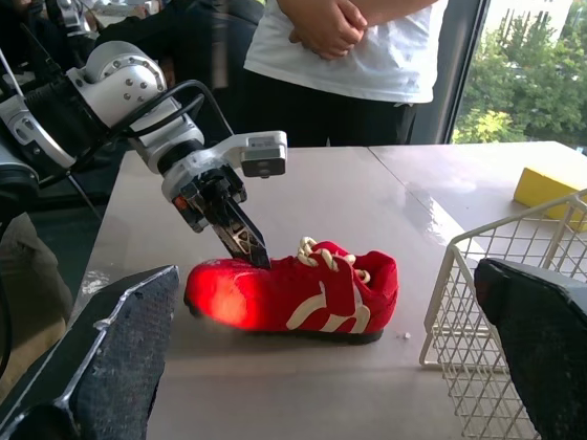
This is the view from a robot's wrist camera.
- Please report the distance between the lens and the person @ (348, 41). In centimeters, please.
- 64.0 cm.
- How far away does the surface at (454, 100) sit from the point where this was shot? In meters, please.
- 1.302 m.
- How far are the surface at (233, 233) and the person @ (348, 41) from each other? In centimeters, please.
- 44.3 cm.
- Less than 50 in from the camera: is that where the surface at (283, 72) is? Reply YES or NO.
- YES.
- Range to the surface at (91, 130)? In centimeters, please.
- 32.4 cm.
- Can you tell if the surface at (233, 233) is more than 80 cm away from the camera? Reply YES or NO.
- NO.
